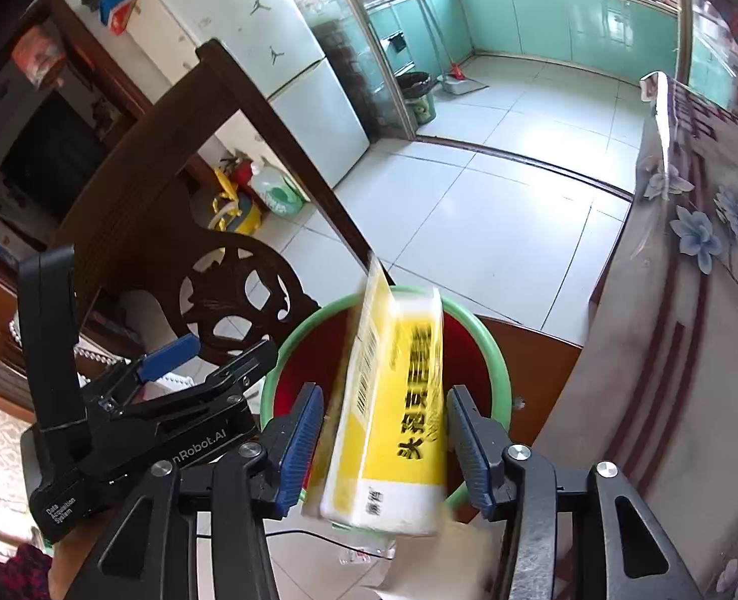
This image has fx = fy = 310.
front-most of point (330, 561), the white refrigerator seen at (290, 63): point (330, 561)
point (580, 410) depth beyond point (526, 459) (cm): 7.6
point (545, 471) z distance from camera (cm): 6.4
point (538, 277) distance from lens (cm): 92.1
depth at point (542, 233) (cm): 98.5
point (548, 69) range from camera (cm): 149.6
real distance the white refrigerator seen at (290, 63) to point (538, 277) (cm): 131.6
